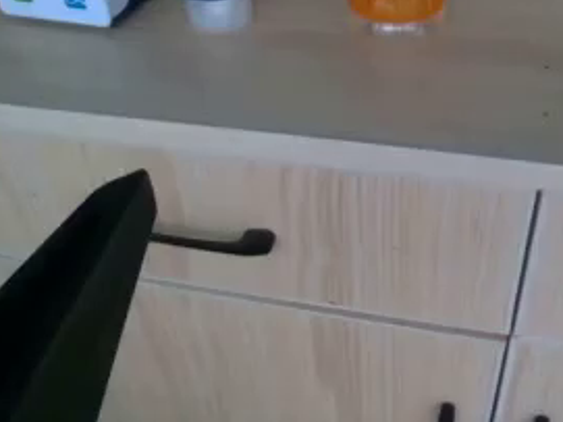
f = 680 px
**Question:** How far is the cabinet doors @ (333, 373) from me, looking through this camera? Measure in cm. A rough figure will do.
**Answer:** Depth: 56 cm.

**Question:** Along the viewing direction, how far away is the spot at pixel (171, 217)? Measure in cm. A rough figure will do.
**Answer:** Its depth is about 47 cm.

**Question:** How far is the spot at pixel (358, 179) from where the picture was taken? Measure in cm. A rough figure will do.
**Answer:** That's 40 cm.

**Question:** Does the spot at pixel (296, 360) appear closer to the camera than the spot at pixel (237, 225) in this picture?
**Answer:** No

